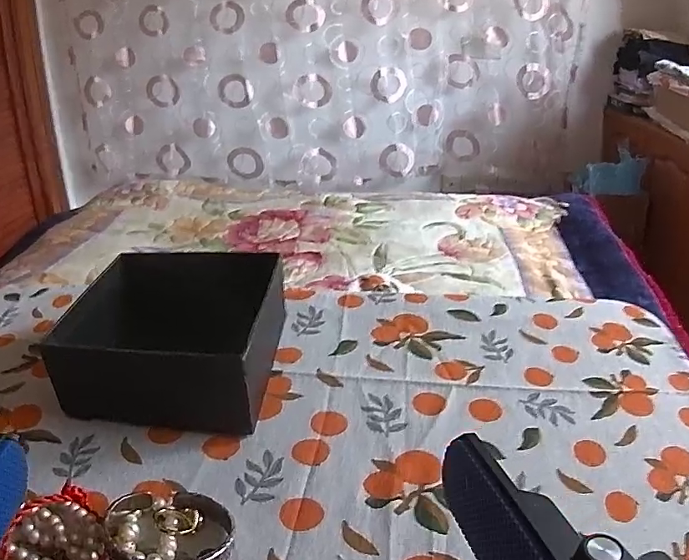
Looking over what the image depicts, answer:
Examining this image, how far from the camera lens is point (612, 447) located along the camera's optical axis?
26.4cm

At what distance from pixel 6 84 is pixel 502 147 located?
6.048 feet

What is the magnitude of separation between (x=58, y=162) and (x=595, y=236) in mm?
2226

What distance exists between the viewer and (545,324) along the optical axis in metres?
0.379

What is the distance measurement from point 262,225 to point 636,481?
1131mm

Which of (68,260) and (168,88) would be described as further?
(168,88)

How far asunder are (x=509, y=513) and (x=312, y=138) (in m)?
2.143

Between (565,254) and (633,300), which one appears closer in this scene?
(633,300)

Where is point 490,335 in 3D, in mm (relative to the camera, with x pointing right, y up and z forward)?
(109, -39, 368)

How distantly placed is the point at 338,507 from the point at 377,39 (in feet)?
6.600

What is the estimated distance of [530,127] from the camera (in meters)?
2.019

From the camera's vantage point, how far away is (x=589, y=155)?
2051mm

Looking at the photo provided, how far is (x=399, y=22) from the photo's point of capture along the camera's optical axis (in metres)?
1.892

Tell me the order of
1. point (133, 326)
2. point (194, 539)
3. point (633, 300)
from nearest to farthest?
point (194, 539), point (133, 326), point (633, 300)

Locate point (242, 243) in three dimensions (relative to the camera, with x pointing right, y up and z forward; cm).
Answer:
(-24.0, 8.8, 120.2)

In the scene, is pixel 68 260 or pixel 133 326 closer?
pixel 133 326

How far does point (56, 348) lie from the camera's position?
0.254m

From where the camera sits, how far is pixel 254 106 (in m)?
2.065

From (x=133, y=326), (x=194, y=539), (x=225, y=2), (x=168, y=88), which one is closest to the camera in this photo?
(x=194, y=539)

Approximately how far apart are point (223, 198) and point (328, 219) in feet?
1.172

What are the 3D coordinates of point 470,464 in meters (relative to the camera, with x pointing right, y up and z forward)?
(0.027, -0.037, 0.098)

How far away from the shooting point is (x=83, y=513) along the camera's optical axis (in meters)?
0.207

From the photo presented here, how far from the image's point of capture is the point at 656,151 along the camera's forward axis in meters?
1.608
